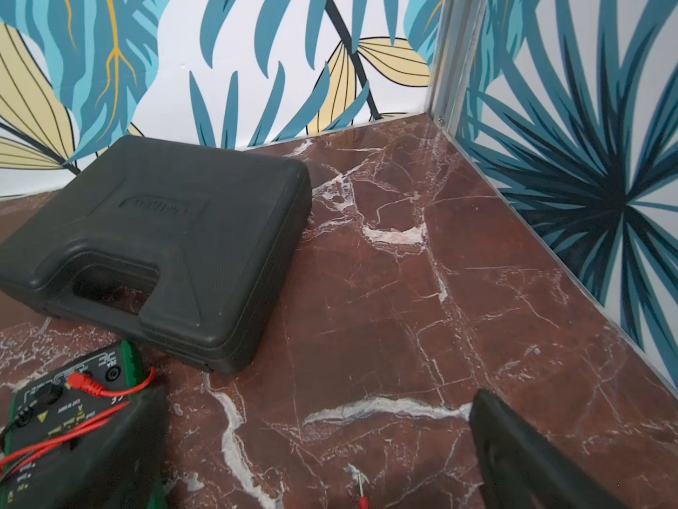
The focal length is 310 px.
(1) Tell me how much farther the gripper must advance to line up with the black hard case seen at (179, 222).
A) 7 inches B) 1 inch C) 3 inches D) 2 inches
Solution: A
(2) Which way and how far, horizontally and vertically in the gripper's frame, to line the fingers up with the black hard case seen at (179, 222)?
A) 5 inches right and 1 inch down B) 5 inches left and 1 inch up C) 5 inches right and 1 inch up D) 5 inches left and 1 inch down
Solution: D
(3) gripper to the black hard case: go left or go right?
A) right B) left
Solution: B
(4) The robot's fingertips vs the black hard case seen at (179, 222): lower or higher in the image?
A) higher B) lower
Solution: B
